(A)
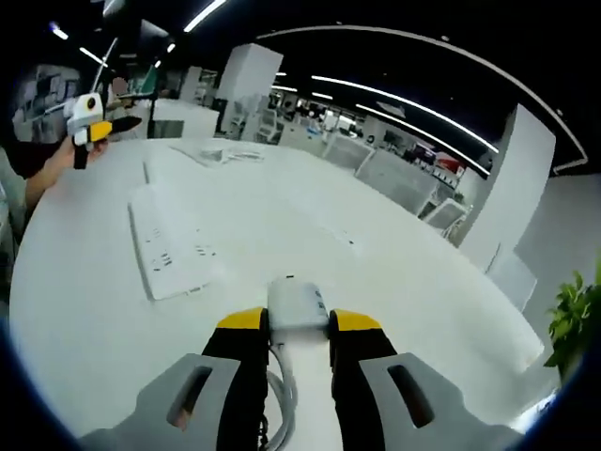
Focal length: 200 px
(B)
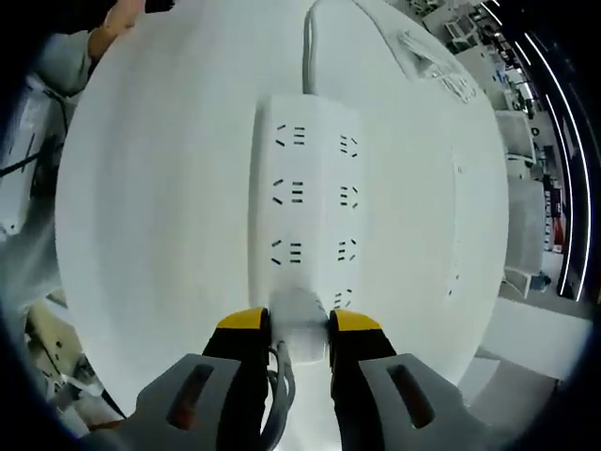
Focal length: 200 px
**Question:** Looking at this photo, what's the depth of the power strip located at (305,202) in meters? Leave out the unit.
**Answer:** 0.151

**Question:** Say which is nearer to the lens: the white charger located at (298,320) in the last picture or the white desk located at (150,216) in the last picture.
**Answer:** white charger

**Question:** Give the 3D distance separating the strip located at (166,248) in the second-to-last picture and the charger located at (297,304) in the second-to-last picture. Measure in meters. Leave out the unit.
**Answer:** 0.171

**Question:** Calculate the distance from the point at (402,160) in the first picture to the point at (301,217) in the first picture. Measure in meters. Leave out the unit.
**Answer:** 0.861

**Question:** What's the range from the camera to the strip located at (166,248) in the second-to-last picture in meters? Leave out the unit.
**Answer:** 0.191

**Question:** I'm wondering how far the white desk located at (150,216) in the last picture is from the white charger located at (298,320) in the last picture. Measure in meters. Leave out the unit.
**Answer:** 0.145

